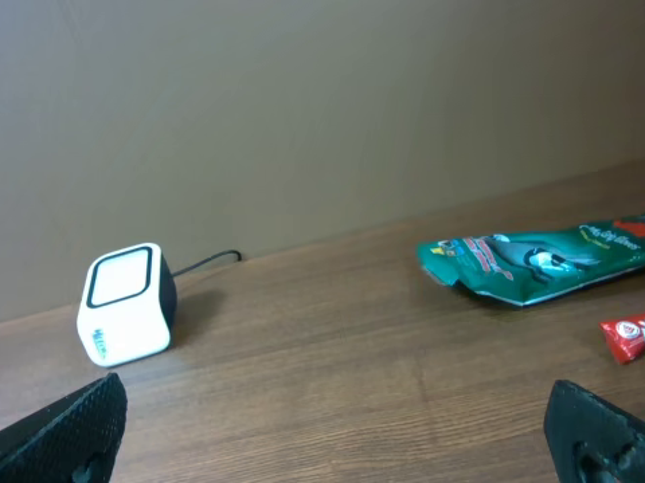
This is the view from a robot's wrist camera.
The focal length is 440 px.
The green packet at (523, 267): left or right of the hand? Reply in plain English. Compared with the jaws, the green packet at (523, 267) is off to the right.
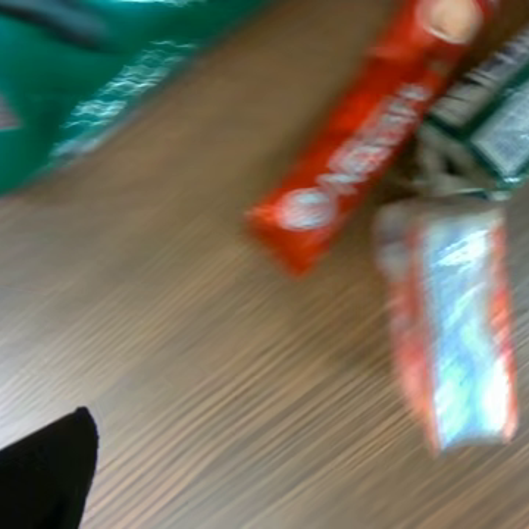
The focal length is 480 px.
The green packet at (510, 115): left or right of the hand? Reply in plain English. Compared with the jaws, the green packet at (510, 115) is off to the right.
